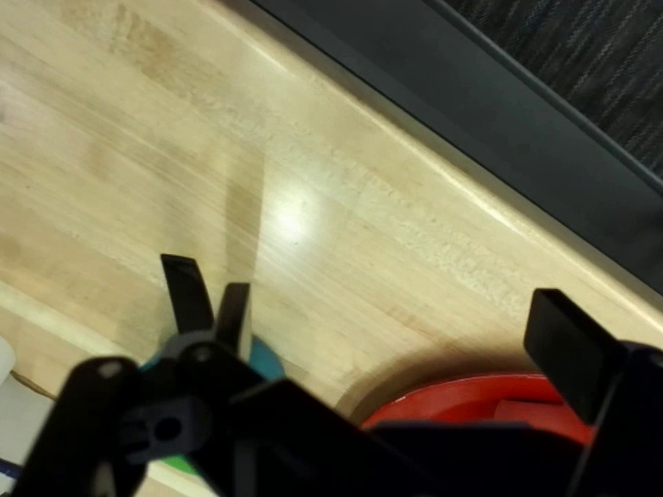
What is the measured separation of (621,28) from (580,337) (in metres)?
1.209

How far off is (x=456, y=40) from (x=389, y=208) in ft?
3.584

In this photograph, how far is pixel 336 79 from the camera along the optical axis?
26.2cm

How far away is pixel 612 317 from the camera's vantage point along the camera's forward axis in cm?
31.5

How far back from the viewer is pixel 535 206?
1.011 ft

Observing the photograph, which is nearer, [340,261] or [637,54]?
[340,261]

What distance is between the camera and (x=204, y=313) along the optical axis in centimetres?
24.9

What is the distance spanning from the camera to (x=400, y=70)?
1.292 m

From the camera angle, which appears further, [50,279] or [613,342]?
[50,279]

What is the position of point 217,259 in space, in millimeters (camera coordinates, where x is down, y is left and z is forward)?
(7, 75, 328)

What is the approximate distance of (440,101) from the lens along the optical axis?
132.4 centimetres

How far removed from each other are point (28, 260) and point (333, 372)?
23.5cm

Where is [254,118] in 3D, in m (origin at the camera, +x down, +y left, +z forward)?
(-0.070, 0.042, 0.271)

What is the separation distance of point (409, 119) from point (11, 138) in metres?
0.236

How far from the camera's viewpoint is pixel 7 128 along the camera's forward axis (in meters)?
0.290

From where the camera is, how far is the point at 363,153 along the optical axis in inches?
10.82

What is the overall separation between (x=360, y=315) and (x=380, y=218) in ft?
0.249

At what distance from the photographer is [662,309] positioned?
31.6cm

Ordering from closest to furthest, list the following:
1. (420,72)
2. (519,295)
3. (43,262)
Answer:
1. (519,295)
2. (43,262)
3. (420,72)

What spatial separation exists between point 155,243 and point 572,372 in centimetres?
26.1

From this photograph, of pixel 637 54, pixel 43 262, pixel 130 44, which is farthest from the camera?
pixel 637 54

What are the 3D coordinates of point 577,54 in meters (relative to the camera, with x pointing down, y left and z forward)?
(-0.425, -0.536, 1.148)

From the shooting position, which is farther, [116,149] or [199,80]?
[116,149]
